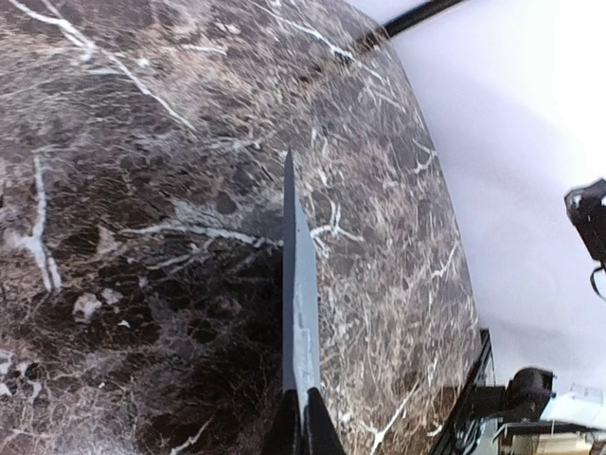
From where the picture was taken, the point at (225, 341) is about 0.191 m away.
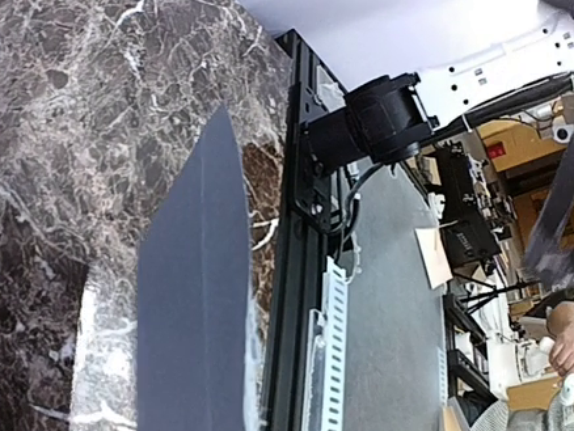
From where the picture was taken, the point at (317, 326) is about 0.423 m away.
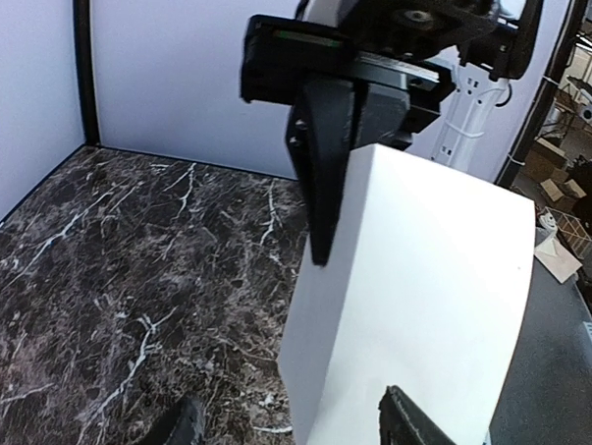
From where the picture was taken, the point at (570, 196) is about 2.488 m away.
